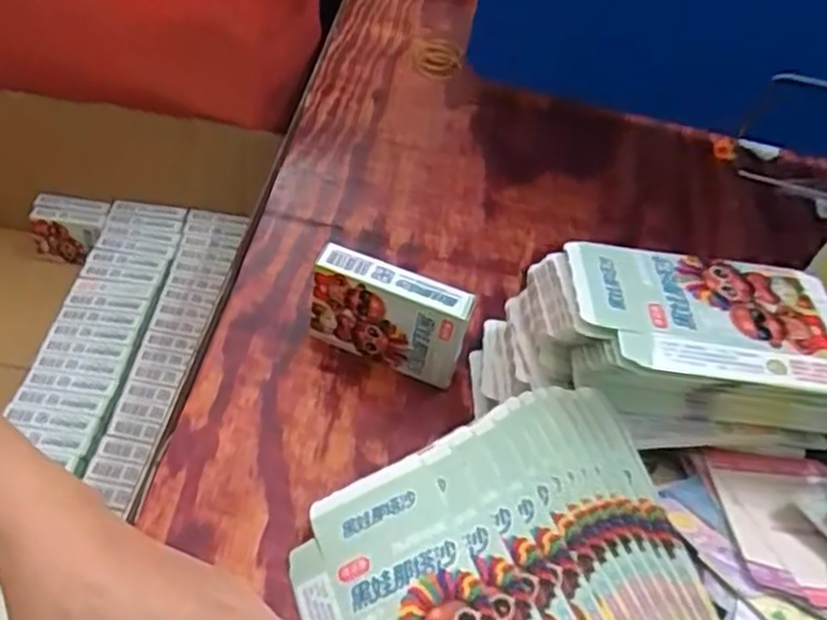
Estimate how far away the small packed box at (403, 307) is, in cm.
44.8
